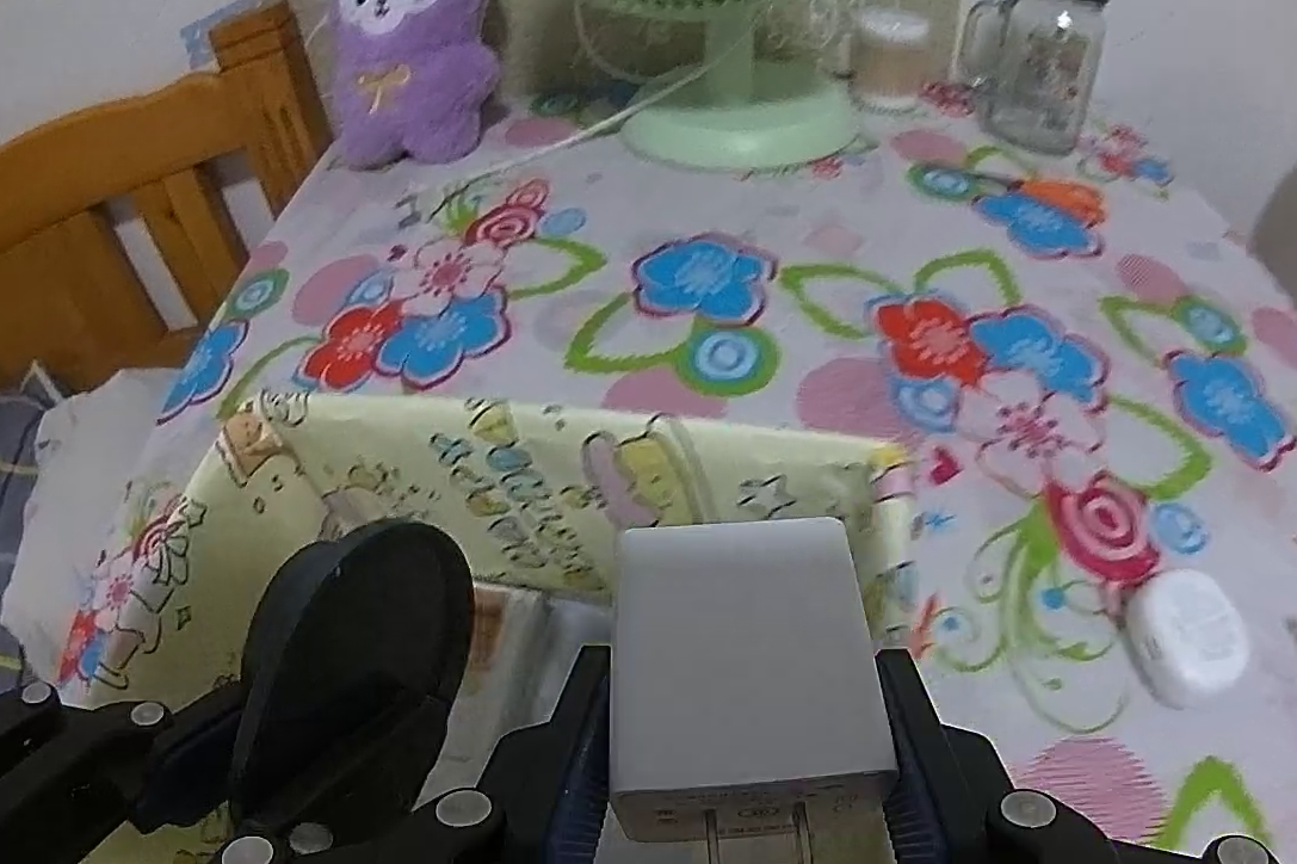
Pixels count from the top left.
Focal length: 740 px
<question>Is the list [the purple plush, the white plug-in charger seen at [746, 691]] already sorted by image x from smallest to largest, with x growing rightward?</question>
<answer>Yes</answer>
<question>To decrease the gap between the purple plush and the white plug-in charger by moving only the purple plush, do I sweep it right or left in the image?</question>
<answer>Right</answer>
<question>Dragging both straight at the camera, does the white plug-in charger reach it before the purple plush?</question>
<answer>Yes</answer>
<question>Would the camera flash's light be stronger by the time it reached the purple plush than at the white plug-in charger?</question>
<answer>No</answer>
